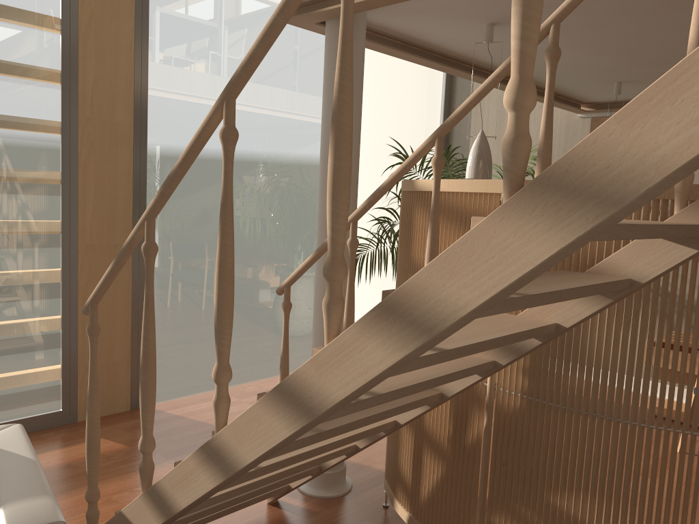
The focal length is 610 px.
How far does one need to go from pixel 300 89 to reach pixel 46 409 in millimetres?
3041

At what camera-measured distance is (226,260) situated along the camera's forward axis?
63.4 inches

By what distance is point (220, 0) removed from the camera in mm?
4388

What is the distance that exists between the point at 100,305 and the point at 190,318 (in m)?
0.70

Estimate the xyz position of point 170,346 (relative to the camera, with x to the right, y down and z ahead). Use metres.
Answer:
(-1.30, 0.61, 4.40)

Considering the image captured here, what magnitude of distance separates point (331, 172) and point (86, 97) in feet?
10.1

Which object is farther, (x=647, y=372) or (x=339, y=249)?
(x=647, y=372)

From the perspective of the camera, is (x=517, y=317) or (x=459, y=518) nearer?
(x=517, y=317)

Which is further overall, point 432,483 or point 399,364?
point 432,483

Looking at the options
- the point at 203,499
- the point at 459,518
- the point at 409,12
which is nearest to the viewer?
the point at 203,499

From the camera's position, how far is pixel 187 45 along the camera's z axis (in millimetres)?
4240

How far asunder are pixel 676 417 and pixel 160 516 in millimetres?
1654

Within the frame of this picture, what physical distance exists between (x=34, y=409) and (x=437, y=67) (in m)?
3.32

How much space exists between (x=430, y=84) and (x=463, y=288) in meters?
5.52

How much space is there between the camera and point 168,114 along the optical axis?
419 cm

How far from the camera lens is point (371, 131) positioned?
5667mm

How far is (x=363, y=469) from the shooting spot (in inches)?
137

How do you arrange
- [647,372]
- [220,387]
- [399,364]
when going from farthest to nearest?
[647,372]
[220,387]
[399,364]

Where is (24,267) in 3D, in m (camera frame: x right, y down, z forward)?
(-1.95, 0.03, 3.63)

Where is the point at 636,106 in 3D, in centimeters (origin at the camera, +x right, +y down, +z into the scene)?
(40, -22, 85)

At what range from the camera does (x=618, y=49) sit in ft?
11.5

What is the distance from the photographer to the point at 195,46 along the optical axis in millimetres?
4286

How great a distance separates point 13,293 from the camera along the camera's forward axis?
360 cm
